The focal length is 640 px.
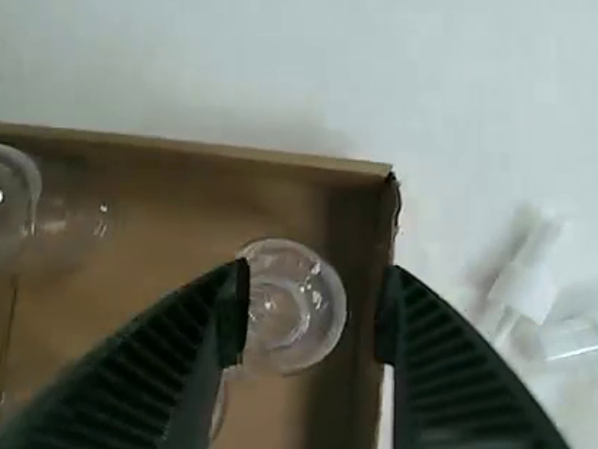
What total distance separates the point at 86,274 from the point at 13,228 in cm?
7.1

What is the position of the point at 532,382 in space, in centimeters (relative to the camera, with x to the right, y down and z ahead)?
(9.9, 6.7, 27.9)

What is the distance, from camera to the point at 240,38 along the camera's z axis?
290mm

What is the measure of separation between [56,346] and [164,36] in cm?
14.6

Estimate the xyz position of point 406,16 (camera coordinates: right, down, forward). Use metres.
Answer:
(0.048, -0.093, 0.286)

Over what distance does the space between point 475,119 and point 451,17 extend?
0.047 meters

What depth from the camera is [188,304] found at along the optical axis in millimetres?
121

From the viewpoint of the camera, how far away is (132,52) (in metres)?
0.292

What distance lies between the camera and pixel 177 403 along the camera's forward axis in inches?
3.81

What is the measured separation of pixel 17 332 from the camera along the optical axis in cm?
28.8

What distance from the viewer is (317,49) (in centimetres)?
28.8

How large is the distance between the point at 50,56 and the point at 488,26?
0.651ft

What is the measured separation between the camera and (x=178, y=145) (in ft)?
0.751

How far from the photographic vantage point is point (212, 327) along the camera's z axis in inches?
4.71

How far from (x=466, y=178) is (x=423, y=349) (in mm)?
186

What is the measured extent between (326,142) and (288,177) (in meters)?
0.029

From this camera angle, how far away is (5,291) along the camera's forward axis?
0.283m

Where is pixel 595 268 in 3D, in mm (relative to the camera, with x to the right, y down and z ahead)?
(125, 19, 276)
